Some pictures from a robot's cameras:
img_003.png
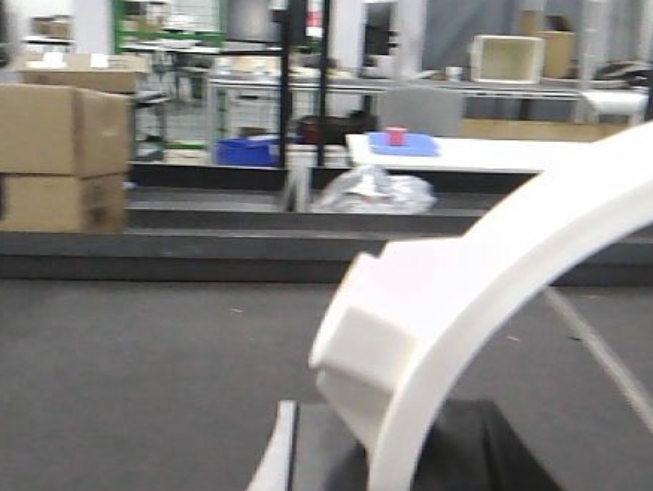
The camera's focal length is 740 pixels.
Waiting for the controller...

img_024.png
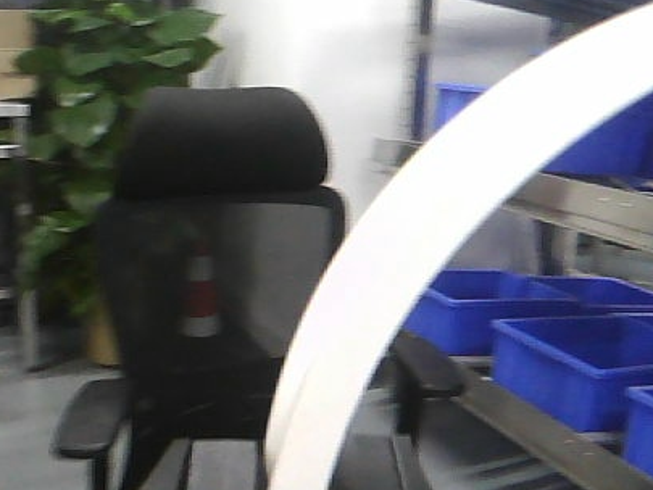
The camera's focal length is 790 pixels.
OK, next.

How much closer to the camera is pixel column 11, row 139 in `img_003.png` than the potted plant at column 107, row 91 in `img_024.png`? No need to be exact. 143 cm
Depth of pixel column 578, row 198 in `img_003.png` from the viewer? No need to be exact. approx. 9 cm
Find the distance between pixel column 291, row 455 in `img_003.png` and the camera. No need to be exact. approx. 9 cm
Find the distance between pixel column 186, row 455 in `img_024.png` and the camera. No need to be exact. approx. 10 cm
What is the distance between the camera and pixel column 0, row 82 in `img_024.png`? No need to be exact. approx. 250 cm
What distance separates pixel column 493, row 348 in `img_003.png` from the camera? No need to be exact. approx. 94 cm
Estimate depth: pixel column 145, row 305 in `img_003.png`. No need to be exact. approx. 107 cm
